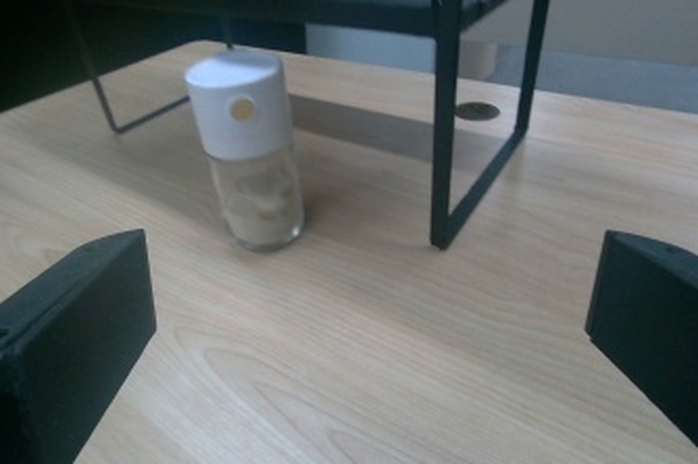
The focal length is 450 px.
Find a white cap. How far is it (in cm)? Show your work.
Pixel: (248, 150)
Opposite edges: (195, 112), (285, 96)
Size in the image = sqrt((285 - 195)**2 + (112 - 96)**2) = 91 px
True size ~ 6.8 cm
Distance from the camera = focal length * true size / size in the image = 450 * 6.8 / 91 = 33.6 cm
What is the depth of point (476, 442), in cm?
26.3
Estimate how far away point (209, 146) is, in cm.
35.0
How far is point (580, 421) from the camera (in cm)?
26.7
